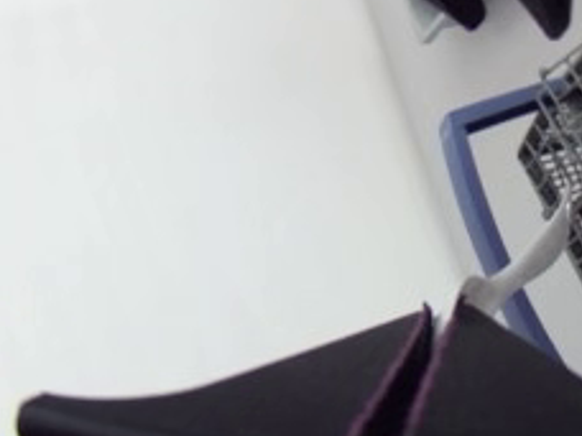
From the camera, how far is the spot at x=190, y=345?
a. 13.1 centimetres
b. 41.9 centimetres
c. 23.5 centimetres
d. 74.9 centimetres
d
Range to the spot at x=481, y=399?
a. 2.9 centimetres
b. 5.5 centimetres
b
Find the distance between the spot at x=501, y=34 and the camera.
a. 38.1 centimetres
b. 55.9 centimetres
b
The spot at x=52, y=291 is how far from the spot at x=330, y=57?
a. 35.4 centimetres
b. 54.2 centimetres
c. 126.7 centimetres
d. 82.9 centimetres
b
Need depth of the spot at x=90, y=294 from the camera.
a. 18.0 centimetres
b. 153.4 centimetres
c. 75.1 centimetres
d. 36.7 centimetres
c
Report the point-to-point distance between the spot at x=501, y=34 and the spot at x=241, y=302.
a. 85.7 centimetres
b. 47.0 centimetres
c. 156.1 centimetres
b
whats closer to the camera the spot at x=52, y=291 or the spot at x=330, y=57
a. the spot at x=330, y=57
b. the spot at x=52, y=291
b
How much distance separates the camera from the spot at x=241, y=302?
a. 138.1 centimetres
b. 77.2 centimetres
b
